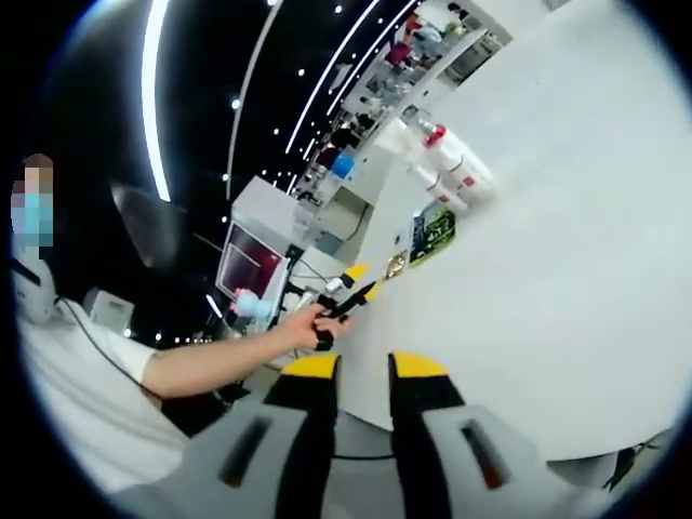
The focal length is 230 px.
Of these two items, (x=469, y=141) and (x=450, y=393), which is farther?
(x=469, y=141)

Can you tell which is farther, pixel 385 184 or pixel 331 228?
pixel 331 228

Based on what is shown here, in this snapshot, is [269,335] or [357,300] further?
[357,300]

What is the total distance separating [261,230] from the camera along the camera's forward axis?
4497 millimetres

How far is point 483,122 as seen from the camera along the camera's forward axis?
42.2 cm

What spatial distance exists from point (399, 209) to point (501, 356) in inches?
20.10

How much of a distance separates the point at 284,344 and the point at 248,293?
0.877ft

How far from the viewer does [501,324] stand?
19.4 centimetres

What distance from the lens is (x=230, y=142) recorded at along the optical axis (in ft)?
9.679

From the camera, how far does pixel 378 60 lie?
397.3 centimetres

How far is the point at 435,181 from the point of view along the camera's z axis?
0.313 m

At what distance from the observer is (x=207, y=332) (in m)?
4.336

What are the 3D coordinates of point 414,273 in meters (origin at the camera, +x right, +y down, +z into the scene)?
(0.095, 0.036, 0.399)

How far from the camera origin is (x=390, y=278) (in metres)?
0.466

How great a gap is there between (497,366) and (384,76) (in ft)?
19.730

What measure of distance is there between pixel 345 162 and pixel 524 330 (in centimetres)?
318.3

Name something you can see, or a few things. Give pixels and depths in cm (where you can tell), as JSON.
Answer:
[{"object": "table", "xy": [562, 281]}, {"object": "gold packet", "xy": [397, 265], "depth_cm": 46.9}]

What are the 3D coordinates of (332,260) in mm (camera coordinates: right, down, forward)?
(-293, 69, 2255)
